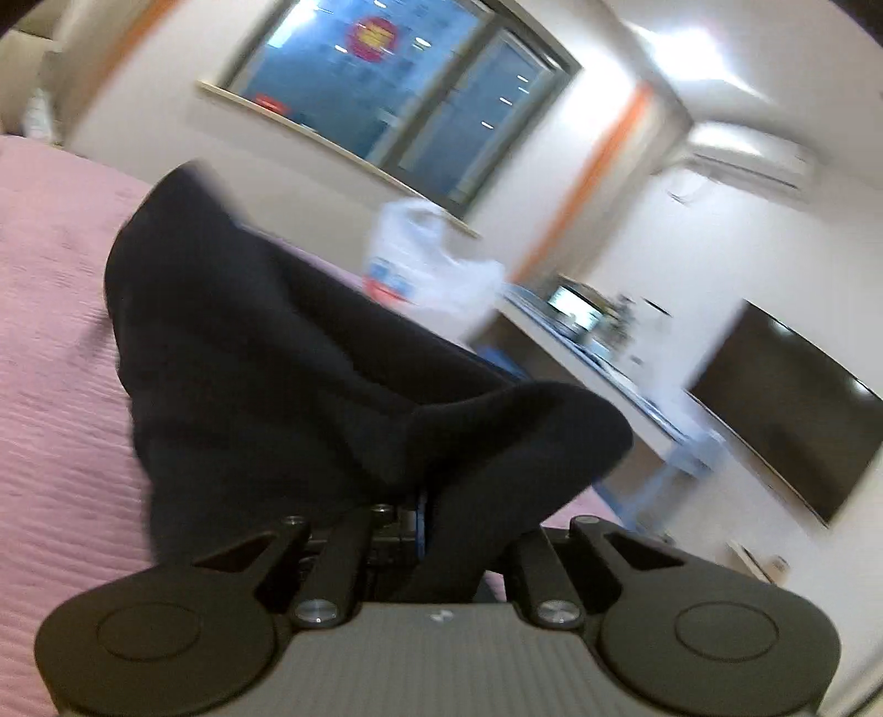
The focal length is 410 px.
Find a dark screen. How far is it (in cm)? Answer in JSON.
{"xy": [789, 402], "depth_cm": 126.4}
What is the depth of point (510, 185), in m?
2.050
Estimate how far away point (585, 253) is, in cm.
231.9
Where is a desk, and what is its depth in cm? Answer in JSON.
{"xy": [634, 397], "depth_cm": 150.2}
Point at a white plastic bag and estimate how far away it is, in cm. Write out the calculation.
Location: (425, 271)
Edge pixels: (372, 234), (497, 303)
Size in pixels = √((497 - 372)² + (303 - 234)²) = 143 px
True size ≈ 39.3 cm
Depth = focal length × true size / size in pixels = 410 × 39.3 / 143 = 112.7 cm
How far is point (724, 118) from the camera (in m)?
1.679
